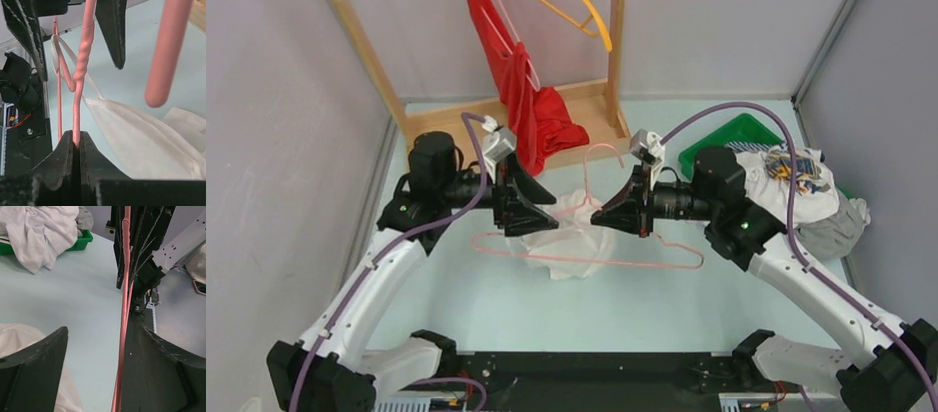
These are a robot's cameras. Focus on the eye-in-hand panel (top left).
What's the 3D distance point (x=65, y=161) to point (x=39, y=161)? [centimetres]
41.8 centimetres

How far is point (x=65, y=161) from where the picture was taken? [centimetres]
9.2 centimetres

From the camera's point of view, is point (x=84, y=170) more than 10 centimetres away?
no

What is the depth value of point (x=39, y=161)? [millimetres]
479 millimetres

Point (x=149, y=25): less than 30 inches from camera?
yes

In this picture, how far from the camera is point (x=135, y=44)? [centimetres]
59.8 centimetres

